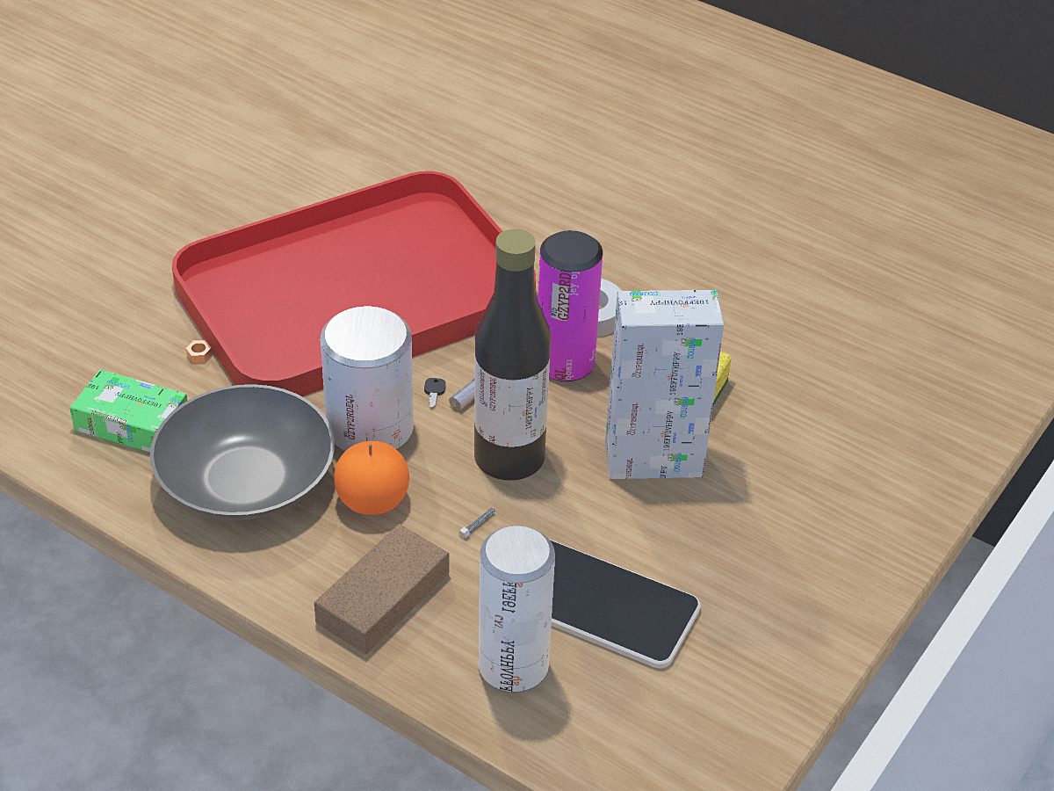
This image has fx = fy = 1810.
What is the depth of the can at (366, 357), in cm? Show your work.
Real size ≈ 11.1 cm
Endpoints: (365, 306), (368, 440)
Apparent size = √((368 − 365)² + (440 − 306)²) = 134 px
Distance = focal length × real size ÷ apparent size = 1810 × 11.1 ÷ 134 = 149.9 cm
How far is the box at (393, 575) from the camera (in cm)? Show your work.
Real size ≈ 10.5 cm
Endpoints: (333, 634), (429, 542)
Apparent size = √((429 − 333)² + (634 − 542)²) = 133 px
Distance = focal length × real size ÷ apparent size = 1810 × 10.5 ÷ 133 = 142.9 cm
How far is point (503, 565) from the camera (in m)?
1.262
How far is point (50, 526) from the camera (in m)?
2.260
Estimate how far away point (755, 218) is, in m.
1.770
